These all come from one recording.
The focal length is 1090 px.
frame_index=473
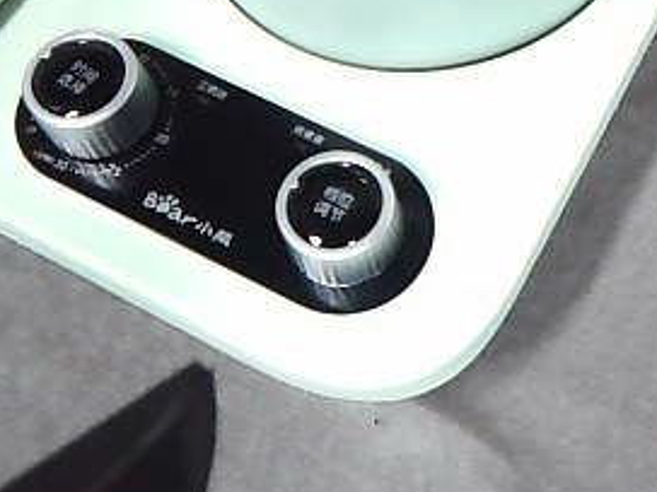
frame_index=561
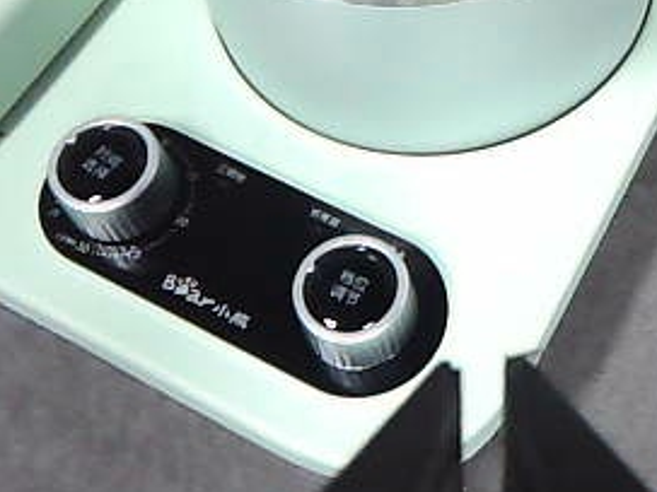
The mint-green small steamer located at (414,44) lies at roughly twenty-nine centimetres from the camera.
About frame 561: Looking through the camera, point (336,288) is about thirty-one centimetres away.
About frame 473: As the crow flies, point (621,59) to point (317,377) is thirteen centimetres.
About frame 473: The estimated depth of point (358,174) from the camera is thirty centimetres.
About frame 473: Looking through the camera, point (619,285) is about thirty-five centimetres away.
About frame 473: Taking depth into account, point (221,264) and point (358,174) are five centimetres apart.
